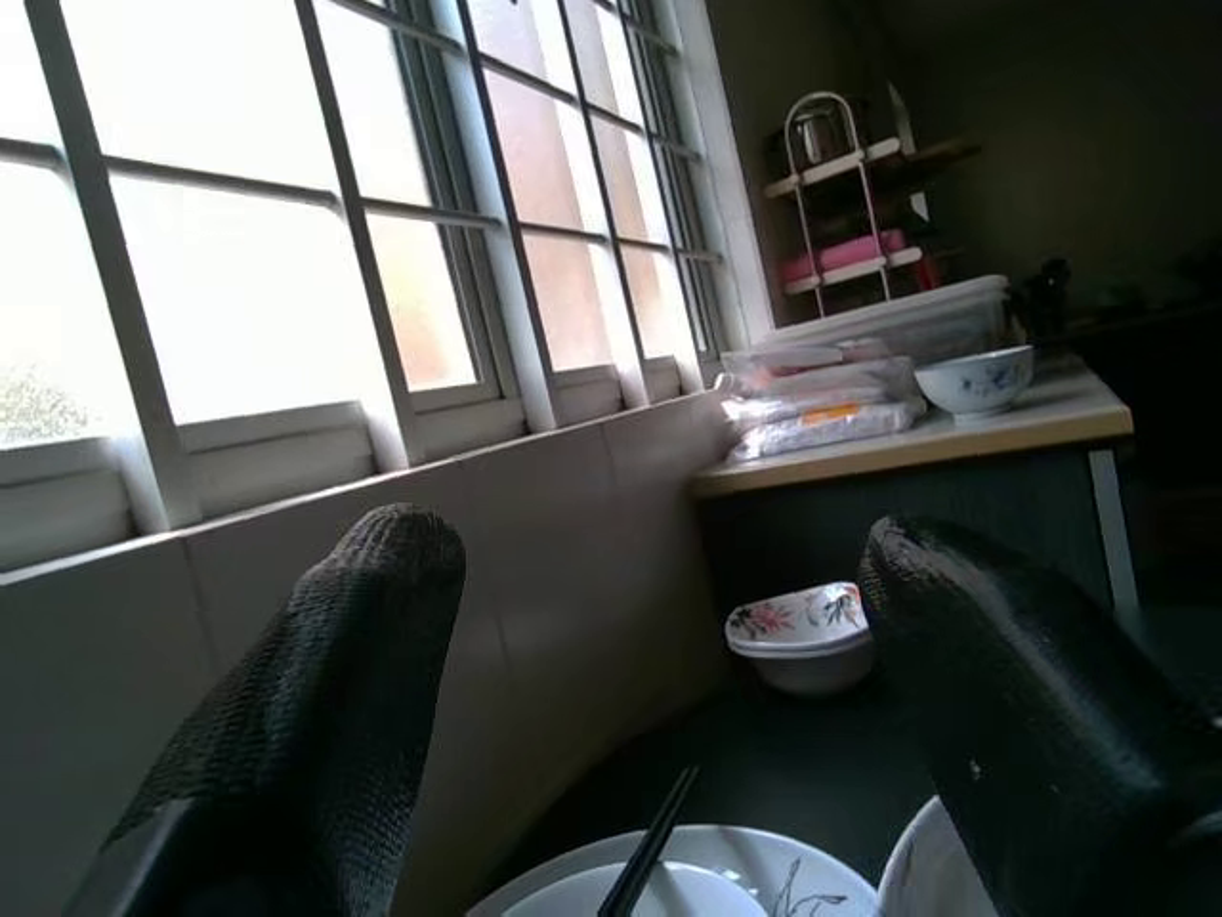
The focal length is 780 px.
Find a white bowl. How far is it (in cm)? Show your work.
Pixel: (978, 386)
Edges: (928, 397), (1031, 376)
Size in pixels = √((1031 - 928)² + (397 - 376)²) = 105 px
True size ≈ 10.1 cm
Depth = focal length × true size / size in pixels = 780 × 10.1 / 105 = 75.0 cm
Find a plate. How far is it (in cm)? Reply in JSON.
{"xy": [791, 877], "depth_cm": 36.7}
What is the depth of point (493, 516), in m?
0.556
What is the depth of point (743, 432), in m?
0.920
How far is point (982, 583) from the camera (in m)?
0.075
